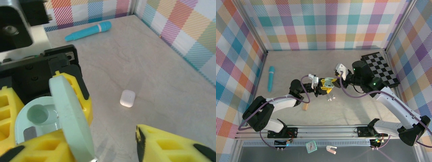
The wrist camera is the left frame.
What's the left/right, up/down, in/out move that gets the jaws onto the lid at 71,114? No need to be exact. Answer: left by 18 mm, up by 30 mm, back by 18 mm
